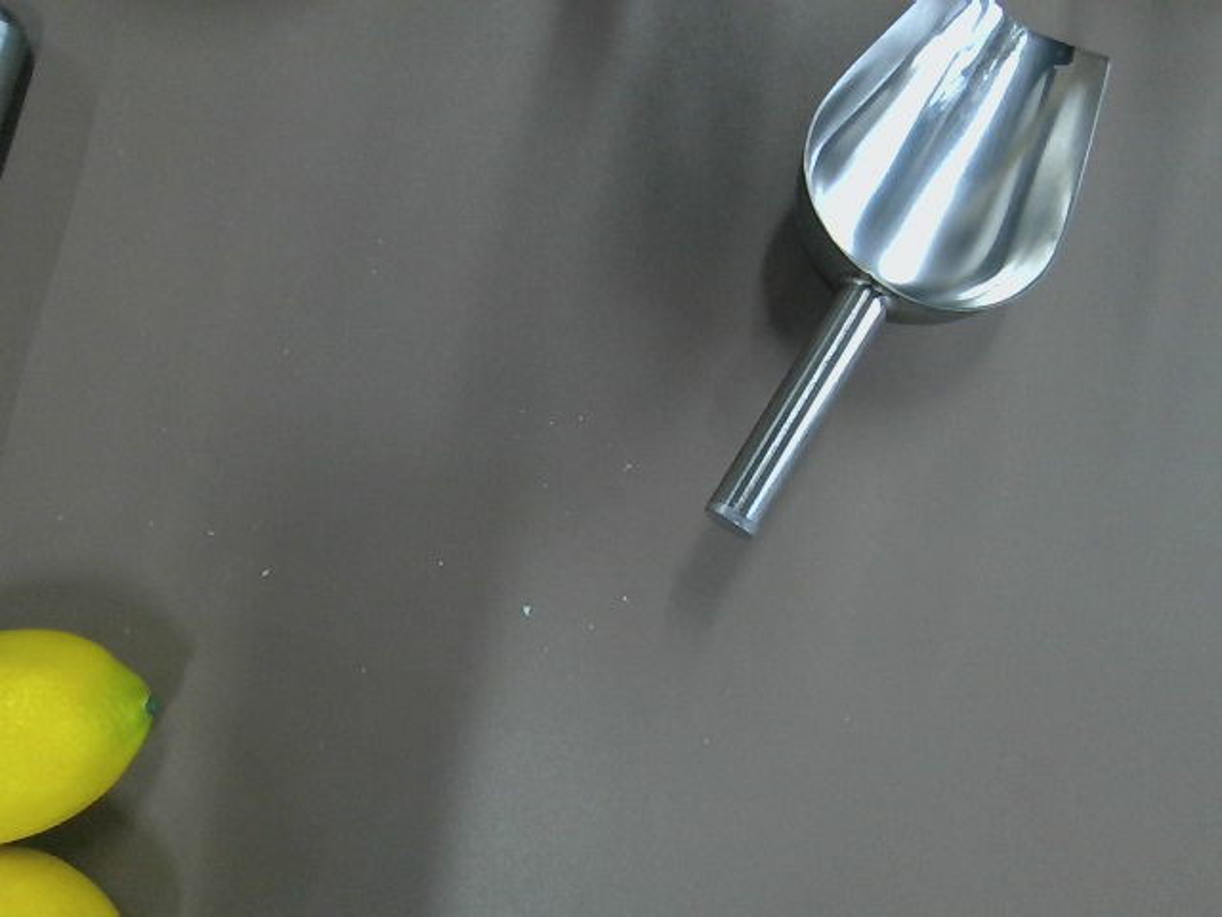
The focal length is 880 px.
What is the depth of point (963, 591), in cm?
34.1
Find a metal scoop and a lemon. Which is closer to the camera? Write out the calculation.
Metal scoop: pixel (948, 144), depth ≈ 32.1 cm
Lemon: pixel (73, 705), depth ≈ 28.1 cm
Depths: 28.1 < 32.1
Answer: lemon
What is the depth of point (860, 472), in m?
0.341
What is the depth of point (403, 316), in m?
0.336
